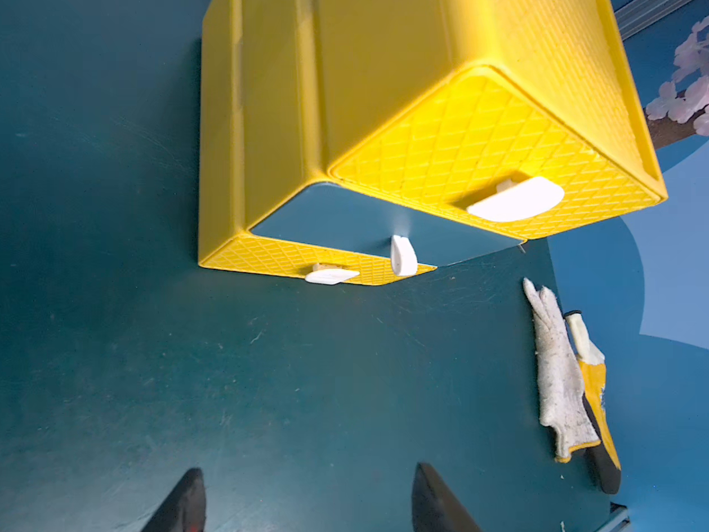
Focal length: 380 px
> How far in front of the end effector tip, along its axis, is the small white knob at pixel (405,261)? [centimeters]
14.3cm
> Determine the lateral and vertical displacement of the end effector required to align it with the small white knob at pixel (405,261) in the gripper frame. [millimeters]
59mm to the right and 25mm down
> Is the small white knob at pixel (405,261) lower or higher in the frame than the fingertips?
higher
